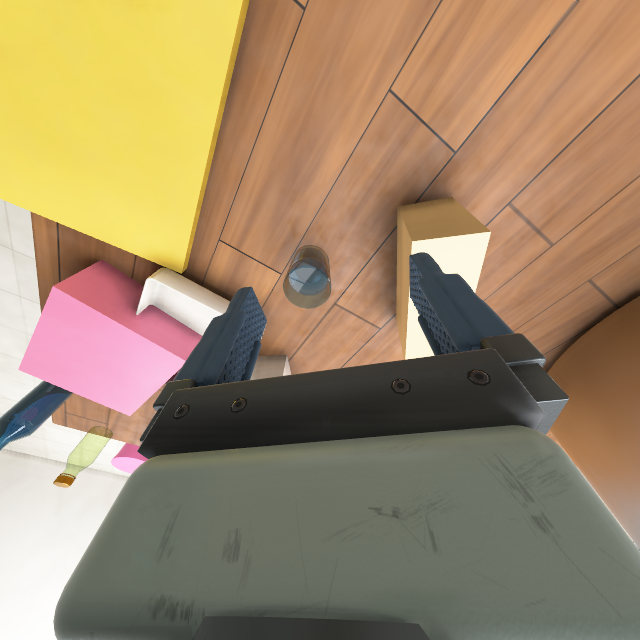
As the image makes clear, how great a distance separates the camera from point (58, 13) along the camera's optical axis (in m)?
0.249

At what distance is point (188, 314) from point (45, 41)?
36.5cm

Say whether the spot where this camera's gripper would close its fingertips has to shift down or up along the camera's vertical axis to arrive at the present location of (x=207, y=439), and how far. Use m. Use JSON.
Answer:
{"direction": "down", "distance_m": 0.048}

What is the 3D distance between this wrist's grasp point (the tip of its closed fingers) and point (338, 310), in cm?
34.7

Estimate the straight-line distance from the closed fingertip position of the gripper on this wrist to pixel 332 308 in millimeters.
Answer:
344

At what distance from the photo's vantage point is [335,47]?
10.93 inches

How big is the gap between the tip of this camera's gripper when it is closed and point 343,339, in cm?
40.0

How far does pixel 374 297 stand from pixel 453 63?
32.4 cm

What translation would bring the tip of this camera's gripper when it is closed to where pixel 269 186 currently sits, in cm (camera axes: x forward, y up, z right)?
(21.3, 18.3, -8.3)

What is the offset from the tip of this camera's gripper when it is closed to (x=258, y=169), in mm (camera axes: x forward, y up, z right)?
(200, 201, -96)

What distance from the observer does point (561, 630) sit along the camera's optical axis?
0.094 ft

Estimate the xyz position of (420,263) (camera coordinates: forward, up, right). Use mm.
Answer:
(126, 29, 52)

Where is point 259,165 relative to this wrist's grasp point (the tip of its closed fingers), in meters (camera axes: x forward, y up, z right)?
(0.197, 0.204, -0.094)

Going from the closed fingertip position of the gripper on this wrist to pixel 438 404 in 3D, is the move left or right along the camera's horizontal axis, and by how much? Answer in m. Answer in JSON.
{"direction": "right", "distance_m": 0.019}

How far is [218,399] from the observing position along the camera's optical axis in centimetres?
7.0

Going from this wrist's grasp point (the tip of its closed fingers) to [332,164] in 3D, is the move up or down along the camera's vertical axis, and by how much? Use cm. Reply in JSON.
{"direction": "up", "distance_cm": 20.4}

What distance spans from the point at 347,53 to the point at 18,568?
4.421 meters

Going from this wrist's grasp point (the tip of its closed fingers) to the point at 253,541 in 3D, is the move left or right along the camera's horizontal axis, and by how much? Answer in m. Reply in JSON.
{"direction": "left", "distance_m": 0.018}

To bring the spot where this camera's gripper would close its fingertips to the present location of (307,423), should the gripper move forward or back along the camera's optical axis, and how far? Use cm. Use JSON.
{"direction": "back", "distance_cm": 9.5}

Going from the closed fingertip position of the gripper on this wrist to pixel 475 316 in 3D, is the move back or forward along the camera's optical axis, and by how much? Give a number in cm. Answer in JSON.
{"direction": "back", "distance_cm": 6.7}
